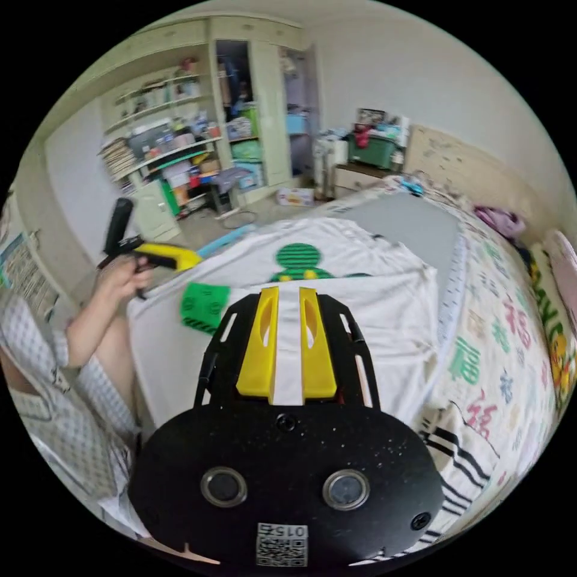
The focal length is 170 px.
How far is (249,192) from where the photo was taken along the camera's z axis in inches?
83.49

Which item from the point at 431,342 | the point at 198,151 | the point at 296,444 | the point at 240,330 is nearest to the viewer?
the point at 296,444

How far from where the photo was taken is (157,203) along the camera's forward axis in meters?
1.431

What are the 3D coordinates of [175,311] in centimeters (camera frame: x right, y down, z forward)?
(-29.4, 4.7, 37.9)

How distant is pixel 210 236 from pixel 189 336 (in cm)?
169.9

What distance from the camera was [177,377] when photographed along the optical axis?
0.273 meters

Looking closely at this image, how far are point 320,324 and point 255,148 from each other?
262.4cm

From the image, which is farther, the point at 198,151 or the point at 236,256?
the point at 198,151

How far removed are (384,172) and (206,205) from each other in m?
2.409

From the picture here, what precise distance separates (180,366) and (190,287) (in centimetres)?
18.2

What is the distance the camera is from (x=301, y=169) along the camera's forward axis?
253.4cm

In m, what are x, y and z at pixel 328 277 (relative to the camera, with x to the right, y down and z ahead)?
(0.102, -0.039, 0.427)

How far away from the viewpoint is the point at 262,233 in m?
0.606

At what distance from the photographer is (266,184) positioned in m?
2.227

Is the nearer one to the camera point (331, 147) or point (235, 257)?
point (235, 257)

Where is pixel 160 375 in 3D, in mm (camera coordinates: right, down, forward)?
(-278, 179, 276)

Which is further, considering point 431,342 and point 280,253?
point 280,253

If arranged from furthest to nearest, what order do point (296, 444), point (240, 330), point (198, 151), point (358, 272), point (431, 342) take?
point (198, 151) → point (358, 272) → point (431, 342) → point (240, 330) → point (296, 444)

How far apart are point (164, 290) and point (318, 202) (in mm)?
2042

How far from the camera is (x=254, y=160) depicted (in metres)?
1.893

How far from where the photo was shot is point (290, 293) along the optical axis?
396 mm

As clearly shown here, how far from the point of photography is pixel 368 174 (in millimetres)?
1345

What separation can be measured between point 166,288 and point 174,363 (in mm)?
247
